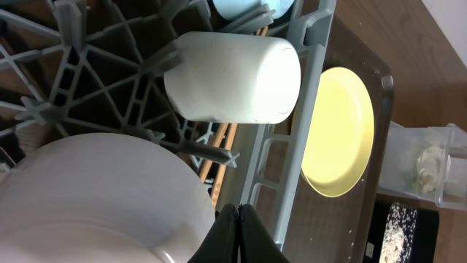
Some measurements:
- Relative to the TCP, is the yellow plate at pixel x=339, y=142 off to the right?
- yes
- From the tips of the fingers, how far forward along the approach axis is the yellow plate at pixel x=339, y=142?
- approximately 0.260 m
